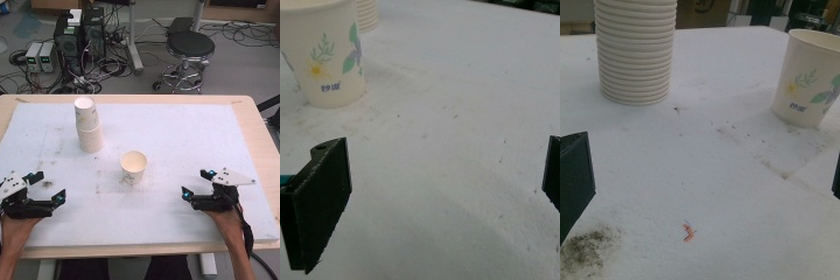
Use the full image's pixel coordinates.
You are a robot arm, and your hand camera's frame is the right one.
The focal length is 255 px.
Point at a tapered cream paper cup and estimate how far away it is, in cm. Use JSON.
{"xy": [818, 79], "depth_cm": 23.2}
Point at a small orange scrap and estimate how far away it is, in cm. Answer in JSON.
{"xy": [688, 232], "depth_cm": 14.5}
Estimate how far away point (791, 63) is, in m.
0.242
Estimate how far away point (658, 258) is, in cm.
13.1
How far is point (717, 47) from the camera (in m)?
0.457
